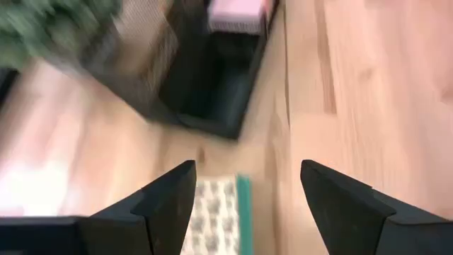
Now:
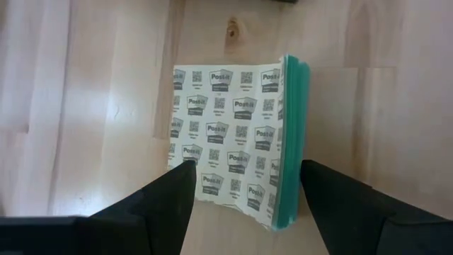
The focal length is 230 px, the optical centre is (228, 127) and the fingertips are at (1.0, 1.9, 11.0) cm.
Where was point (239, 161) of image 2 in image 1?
[212, 242]
